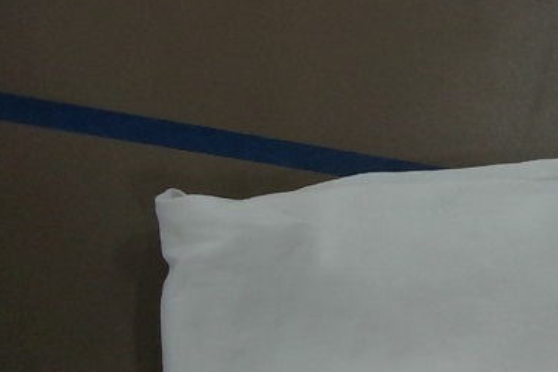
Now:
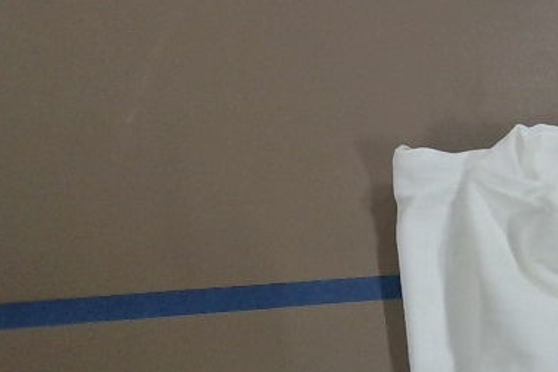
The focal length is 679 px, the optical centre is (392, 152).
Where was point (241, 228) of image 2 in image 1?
[184, 58]
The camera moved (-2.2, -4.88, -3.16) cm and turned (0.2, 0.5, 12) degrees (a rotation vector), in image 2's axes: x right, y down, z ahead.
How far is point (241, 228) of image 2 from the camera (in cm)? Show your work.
In image 1: (184, 58)
Lens distortion: small
Without the rotation = (184, 58) rotated by (-0.2, -0.5, -12) degrees = (163, 106)
Shift in y = 106 - 228 = -122 px
Pixels from centre = 106 - 152 = -46 px
Depth = (focal length * move down - pixels from centre * move ahead) / shift = (679 * (-4.88) - (-46) * (-3.16)) / (-122) = (-3313.52 - 145.36) / (-122) = -3458.88 / (-122) = 28.4 cm
